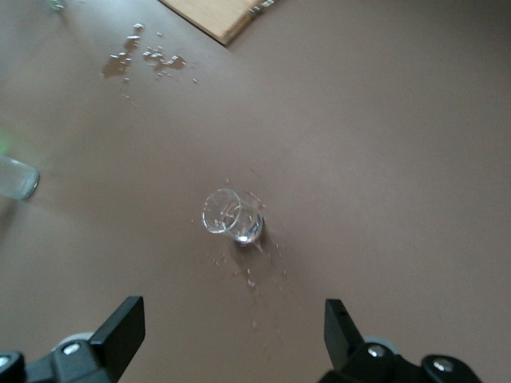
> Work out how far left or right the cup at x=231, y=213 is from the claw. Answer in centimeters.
Left by 1.8 centimeters
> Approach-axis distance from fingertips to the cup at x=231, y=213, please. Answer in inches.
8.6 inches
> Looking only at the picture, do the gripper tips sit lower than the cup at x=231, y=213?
Yes
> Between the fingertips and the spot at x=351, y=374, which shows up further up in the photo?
The fingertips
